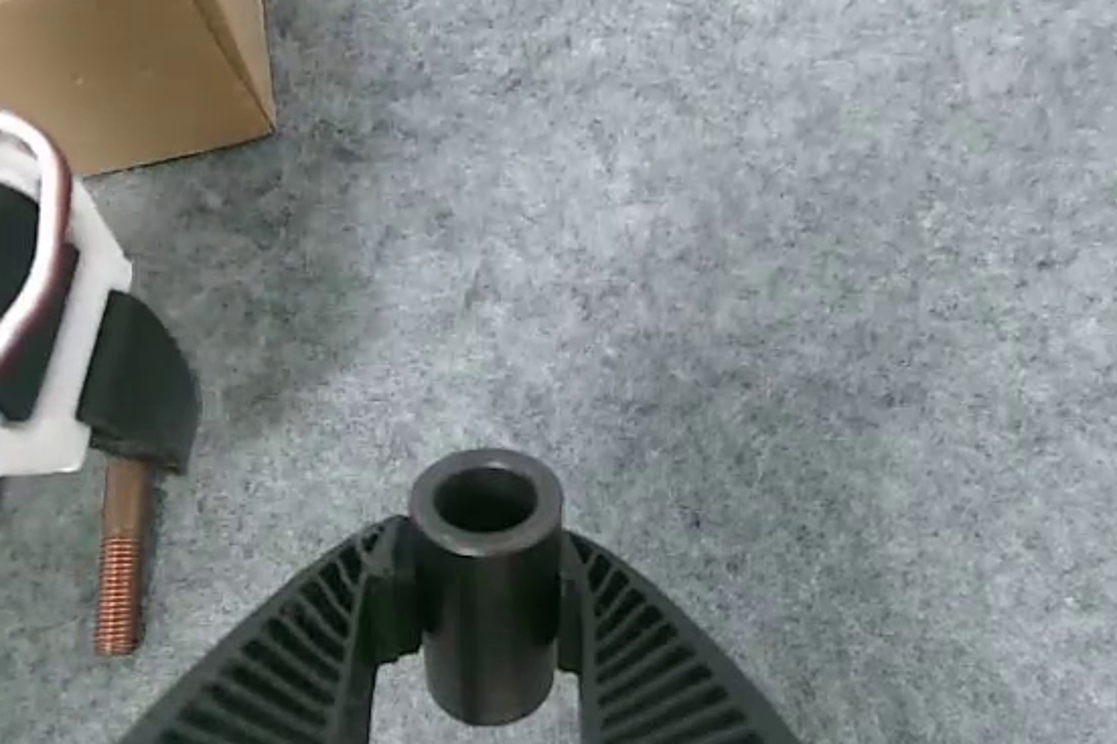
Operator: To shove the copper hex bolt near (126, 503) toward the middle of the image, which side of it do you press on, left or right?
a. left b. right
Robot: a
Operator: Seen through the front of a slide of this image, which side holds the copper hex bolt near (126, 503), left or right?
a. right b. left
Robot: b
